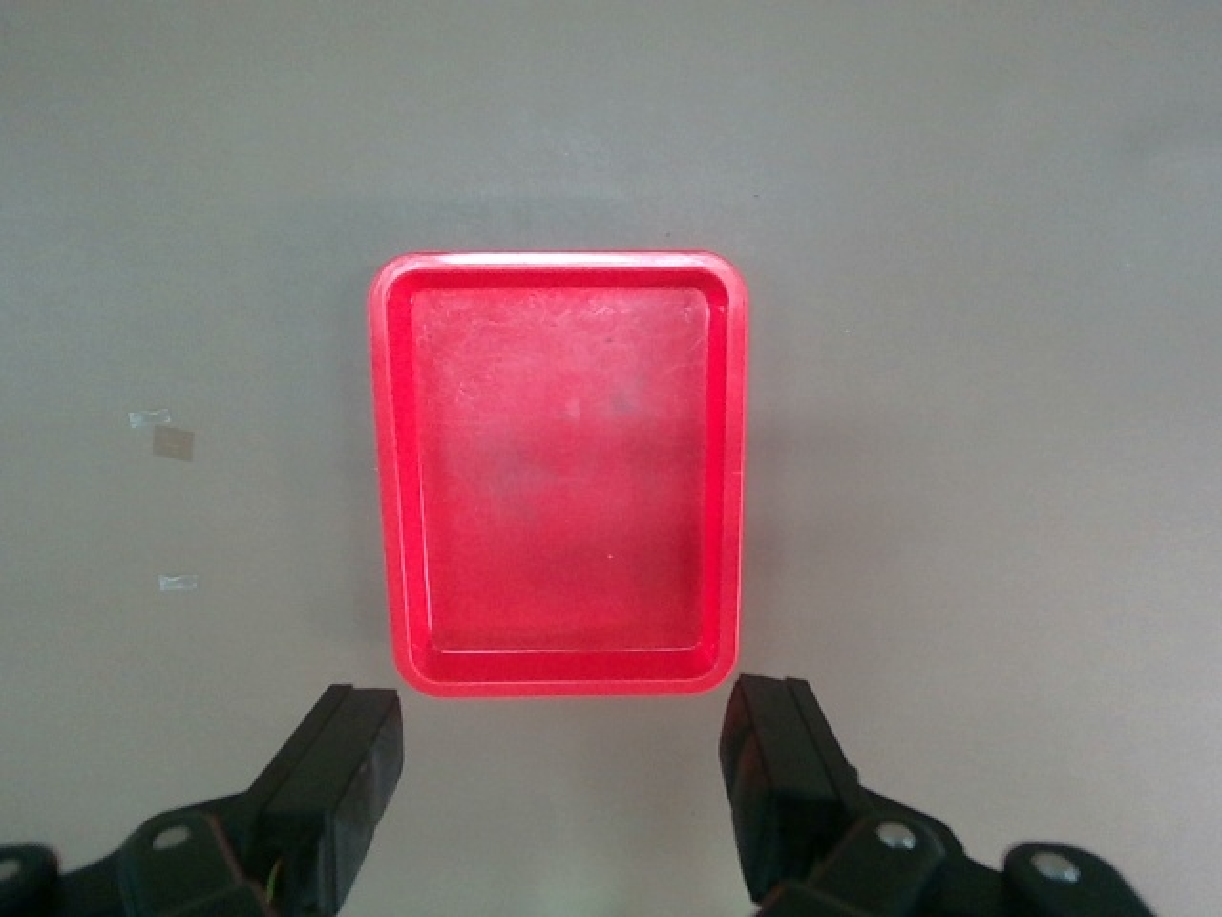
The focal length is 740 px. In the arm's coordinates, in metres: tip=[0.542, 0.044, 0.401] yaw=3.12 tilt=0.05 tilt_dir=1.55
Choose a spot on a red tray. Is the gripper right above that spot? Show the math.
Red tray: pixel (390, 476)
Spot straight below the gripper: (596, 450)
Offset right in the image ≈ -0.151 m
Offset up in the image ≈ -0.014 m
Image right, in the arm's axes = (cos(yaw), sin(yaw)) = (cos(3.12), sin(3.12)) = (-1.000, 0.022)
Image up, in the arm's axes = (-sin(yaw), cos(yaw)) = (-0.022, -1.000)
Move = offset right * image right + offset up * image up = -0.151 * (-1.000, 0.022) + (-0.014) * (-0.022, -1.000) = (0.151, 0.011) m
Target = tip + move = (0.542, 0.044) + (0.151, 0.011) = (0.693, 0.055) m
Distance to move = sqrt(0.151^2 + 0.011^2) = 0.151 m
Lined up (within 0.02 m)? 0.151 >= 0.02, so no
